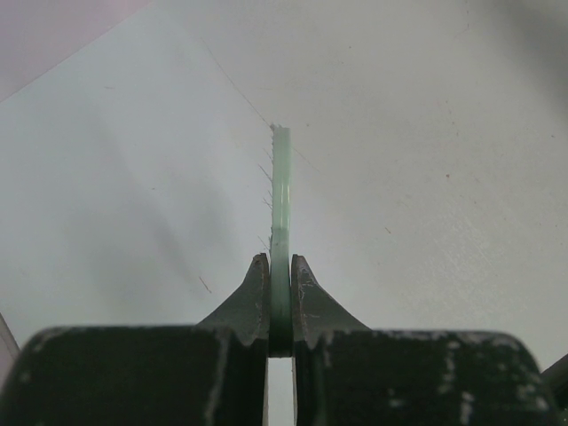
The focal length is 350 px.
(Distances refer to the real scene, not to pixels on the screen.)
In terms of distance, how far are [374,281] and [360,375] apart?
1.322ft

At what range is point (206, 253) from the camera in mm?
445

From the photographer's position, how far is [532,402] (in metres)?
0.039

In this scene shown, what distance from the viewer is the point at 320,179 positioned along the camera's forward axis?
44.9 centimetres

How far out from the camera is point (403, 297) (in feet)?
1.381

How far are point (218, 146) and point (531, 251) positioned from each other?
41.2cm

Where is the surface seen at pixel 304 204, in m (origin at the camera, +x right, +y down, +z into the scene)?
(0.025, -0.013, 0.446)

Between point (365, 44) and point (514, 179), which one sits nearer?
point (514, 179)

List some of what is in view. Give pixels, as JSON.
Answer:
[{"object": "brush", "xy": [281, 194]}]

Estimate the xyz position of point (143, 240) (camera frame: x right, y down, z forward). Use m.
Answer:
(-0.184, 0.034, 0.453)

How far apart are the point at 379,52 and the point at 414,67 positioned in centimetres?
5.1

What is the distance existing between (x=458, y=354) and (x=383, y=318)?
40.5cm

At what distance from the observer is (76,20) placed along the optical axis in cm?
46.5

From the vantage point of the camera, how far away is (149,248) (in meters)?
0.451

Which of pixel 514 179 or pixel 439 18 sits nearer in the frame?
pixel 514 179

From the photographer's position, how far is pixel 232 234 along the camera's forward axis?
44.7 cm

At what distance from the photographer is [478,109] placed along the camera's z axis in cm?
44.6

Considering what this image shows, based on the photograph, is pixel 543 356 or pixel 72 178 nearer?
pixel 543 356
